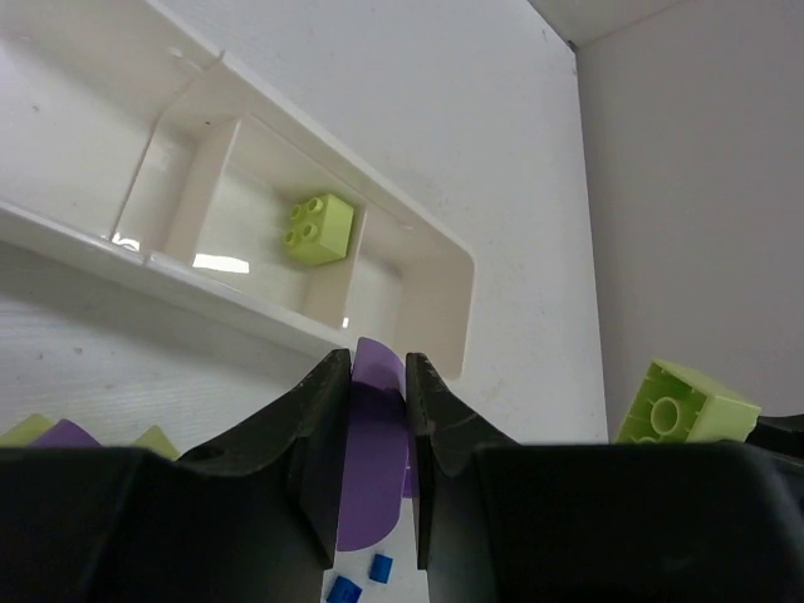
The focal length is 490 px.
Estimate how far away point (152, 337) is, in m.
0.228
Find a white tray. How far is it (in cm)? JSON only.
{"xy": [155, 162], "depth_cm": 23.3}
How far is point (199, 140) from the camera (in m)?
0.244
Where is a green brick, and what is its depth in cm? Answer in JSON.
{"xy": [317, 239], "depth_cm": 26.3}
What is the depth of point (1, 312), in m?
0.187
